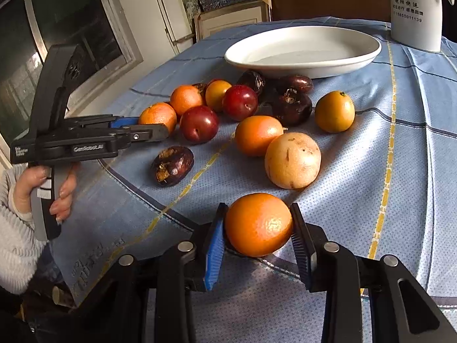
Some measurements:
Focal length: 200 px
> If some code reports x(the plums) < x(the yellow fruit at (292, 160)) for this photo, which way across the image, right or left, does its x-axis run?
right
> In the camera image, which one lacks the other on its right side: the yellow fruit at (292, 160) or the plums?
the yellow fruit
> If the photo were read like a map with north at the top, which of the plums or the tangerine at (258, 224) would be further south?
the tangerine
